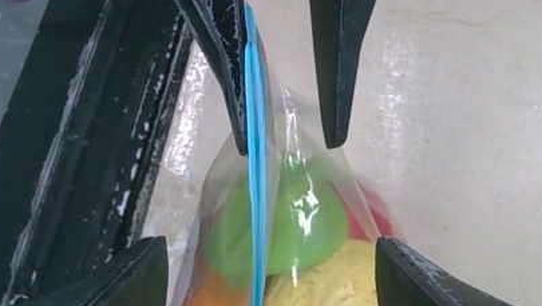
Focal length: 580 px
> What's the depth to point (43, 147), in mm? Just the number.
428
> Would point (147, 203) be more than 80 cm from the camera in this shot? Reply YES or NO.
NO
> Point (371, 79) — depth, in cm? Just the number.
42.7
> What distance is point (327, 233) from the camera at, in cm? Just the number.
26.7
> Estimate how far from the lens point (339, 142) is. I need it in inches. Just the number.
8.6
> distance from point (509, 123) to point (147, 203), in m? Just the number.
0.263
